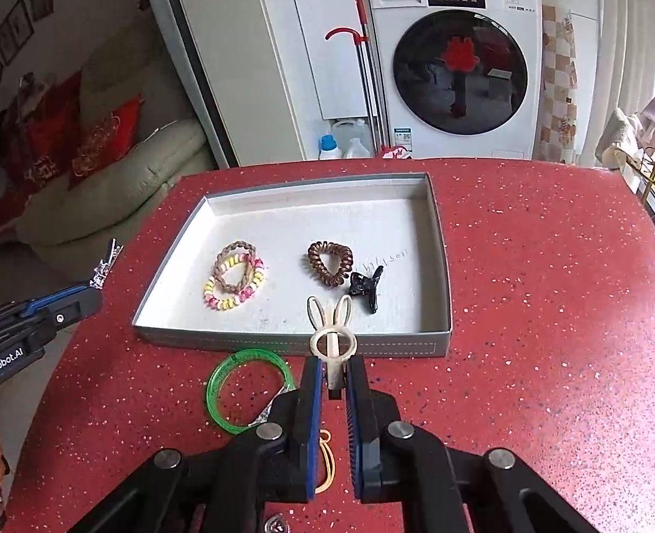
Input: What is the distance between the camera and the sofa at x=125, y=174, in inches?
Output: Depth: 34.7in.
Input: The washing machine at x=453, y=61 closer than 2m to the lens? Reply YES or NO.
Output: YES
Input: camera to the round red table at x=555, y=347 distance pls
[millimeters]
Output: 222mm, roughly.
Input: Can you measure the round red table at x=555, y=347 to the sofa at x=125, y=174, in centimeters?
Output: Around 112.1cm.
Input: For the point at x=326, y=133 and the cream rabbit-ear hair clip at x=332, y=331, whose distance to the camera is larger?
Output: the point at x=326, y=133
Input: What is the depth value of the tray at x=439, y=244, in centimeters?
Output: I'd estimate 28.6cm.
